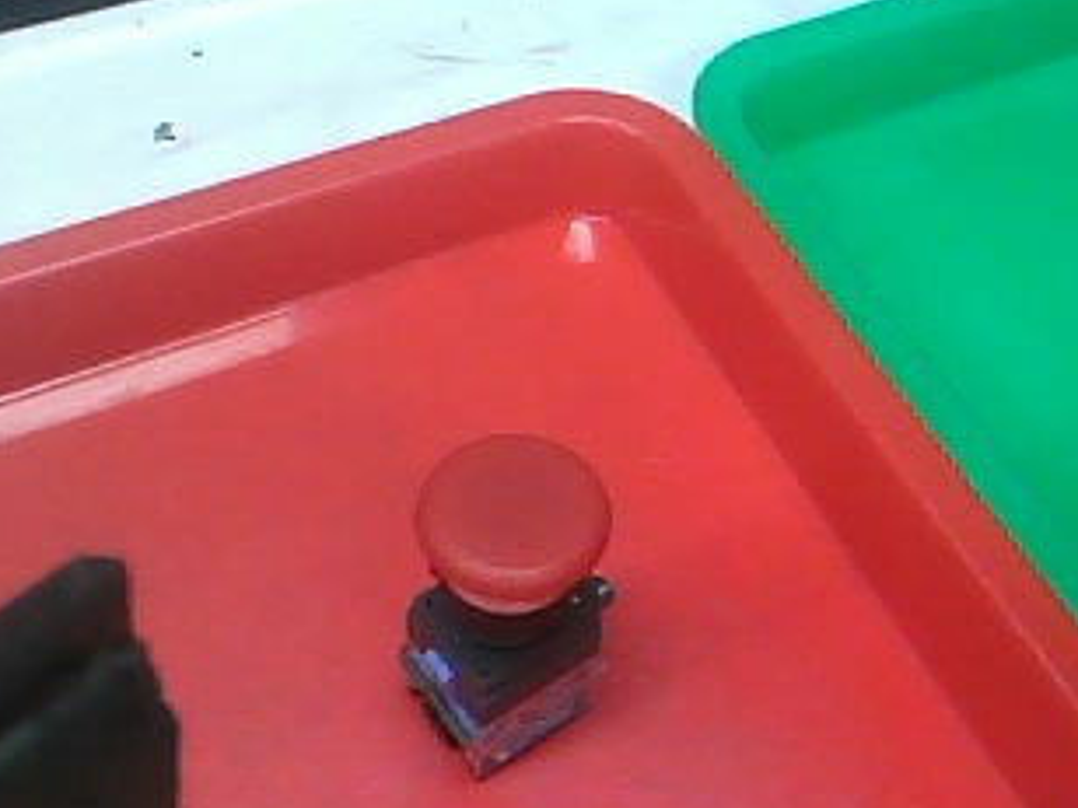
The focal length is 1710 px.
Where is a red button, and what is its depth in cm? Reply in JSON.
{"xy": [512, 515], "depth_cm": 33.3}
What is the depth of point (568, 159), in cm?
48.2
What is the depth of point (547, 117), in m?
0.48
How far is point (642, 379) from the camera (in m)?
0.46
